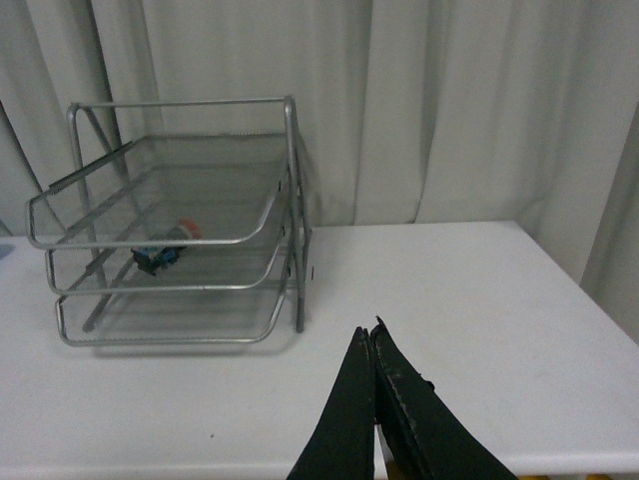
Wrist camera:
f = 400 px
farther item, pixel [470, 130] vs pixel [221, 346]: pixel [470, 130]
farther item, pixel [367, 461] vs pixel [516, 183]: pixel [516, 183]
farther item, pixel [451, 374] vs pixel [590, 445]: pixel [451, 374]
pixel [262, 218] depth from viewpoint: 0.39 m
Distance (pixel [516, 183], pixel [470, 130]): 0.14 m
